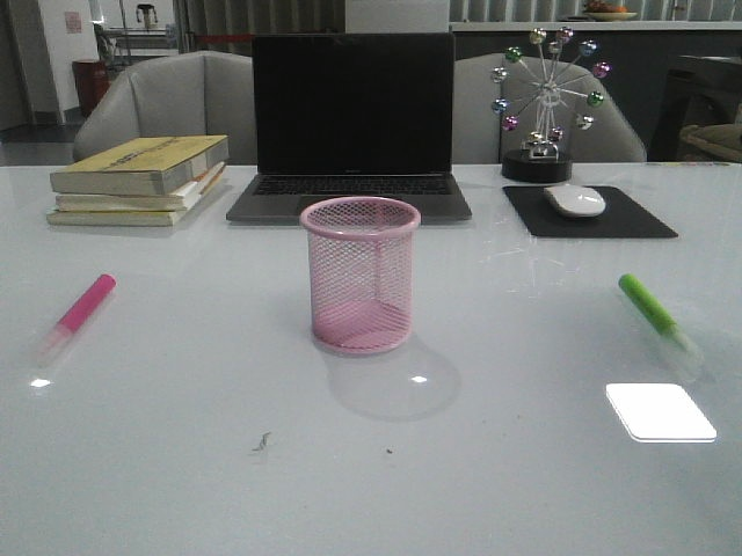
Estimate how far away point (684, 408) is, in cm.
37.1
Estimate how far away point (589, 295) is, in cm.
52.6
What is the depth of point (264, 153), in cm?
87.6
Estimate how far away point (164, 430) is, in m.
0.36
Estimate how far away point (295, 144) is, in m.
0.88
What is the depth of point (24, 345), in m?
0.45
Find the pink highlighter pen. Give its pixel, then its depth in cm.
(101, 287), 51.2 cm
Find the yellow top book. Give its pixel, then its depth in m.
(143, 169), 0.694 m
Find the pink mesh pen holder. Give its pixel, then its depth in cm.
(362, 247), 39.3 cm
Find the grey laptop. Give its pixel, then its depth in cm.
(335, 116), 86.7 cm
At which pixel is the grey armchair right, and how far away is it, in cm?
(502, 103), 114.4 cm
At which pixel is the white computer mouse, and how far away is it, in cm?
(572, 199), 70.2 cm
